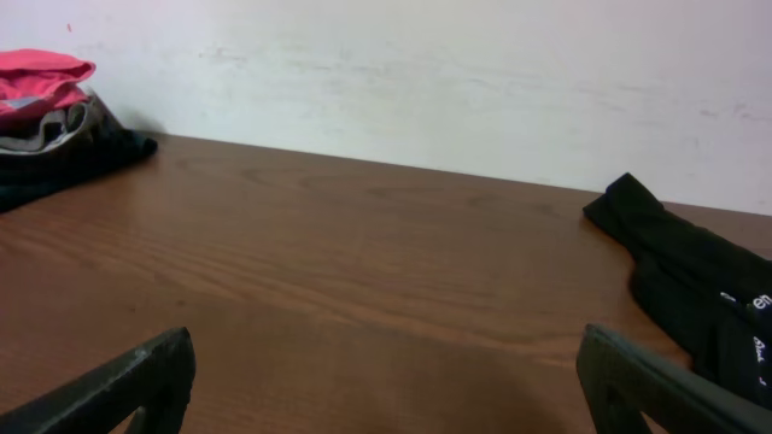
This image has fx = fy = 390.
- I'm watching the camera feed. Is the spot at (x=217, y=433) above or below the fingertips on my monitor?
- below
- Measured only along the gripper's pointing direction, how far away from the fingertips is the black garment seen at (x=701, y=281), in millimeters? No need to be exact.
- 259 mm
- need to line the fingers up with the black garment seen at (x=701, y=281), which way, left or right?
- right
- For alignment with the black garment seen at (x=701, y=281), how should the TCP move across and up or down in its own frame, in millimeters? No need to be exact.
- right: 320 mm / down: 152 mm
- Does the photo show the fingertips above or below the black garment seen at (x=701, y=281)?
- below
